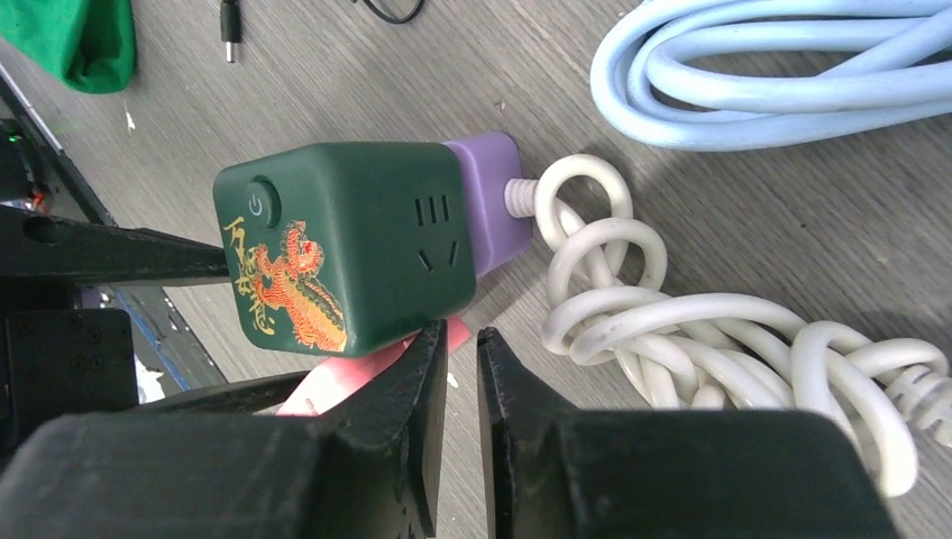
Question: To crop this photo so the purple power strip near column 487, row 152 is cut out but the dark green socket cube near column 341, row 213 stays in, which side should be trimmed: right or left?
Answer: right

Question: Suppose a gust pushed the purple power strip near column 487, row 152 leftward in the camera's view. Would that bring it nearer to the dark green socket cube near column 341, row 213 side to side?
Answer: yes

